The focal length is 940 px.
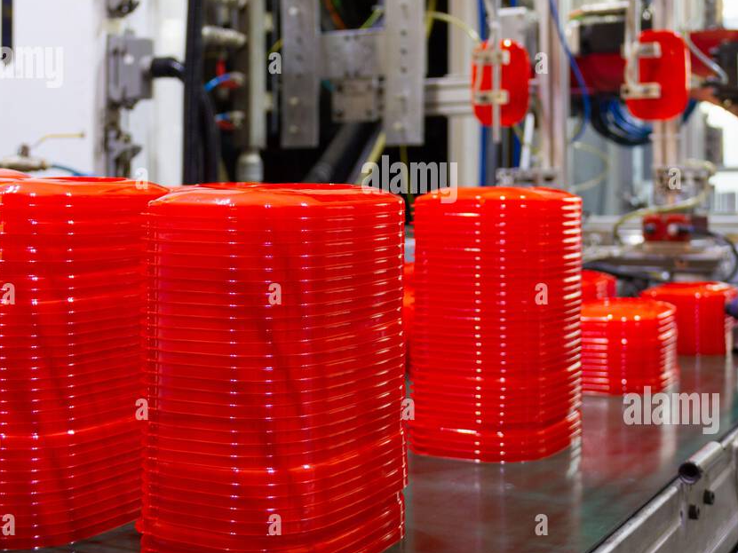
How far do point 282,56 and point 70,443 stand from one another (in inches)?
110

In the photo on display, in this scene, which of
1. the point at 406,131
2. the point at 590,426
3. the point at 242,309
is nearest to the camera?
the point at 242,309

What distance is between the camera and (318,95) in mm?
3470

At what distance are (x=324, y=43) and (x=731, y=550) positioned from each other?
101 inches

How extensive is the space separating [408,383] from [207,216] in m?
0.89

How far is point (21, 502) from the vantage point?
81 centimetres

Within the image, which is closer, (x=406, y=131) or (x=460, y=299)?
(x=460, y=299)

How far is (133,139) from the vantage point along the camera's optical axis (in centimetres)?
247

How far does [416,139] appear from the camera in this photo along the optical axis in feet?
10.6

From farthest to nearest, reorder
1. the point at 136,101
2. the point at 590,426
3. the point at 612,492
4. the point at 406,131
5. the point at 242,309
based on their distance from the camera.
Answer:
the point at 406,131 > the point at 136,101 > the point at 590,426 > the point at 612,492 > the point at 242,309

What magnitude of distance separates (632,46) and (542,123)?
0.74m

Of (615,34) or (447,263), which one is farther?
(615,34)

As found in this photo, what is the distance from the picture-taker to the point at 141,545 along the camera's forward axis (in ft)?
2.58

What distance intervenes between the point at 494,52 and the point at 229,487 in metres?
1.79

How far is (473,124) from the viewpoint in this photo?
3565 millimetres

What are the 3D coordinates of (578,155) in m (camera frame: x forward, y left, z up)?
(5.90, -1.34, 0.77)

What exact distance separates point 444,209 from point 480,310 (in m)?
0.13

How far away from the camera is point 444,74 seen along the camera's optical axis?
3.69 metres

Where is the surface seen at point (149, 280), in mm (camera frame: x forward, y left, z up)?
(750, 173, -2)

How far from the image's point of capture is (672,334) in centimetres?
160

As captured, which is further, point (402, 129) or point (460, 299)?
point (402, 129)

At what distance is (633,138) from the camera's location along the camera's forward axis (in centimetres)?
416

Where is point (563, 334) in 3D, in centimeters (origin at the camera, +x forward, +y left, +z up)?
(117, -24, -7)
